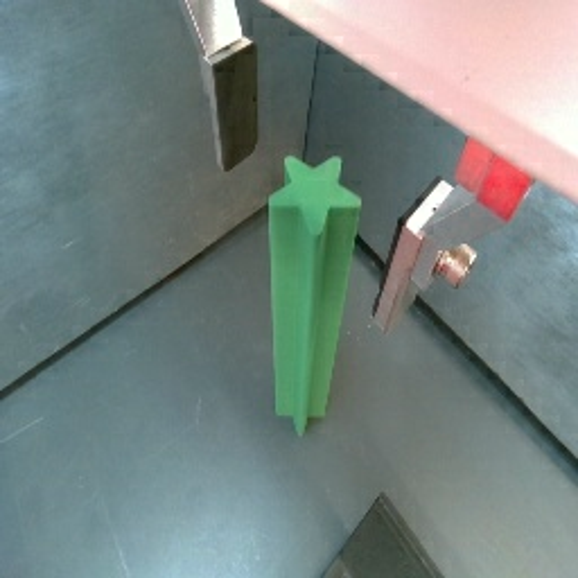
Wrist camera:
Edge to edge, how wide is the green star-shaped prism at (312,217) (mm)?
36
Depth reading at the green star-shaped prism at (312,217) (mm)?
139
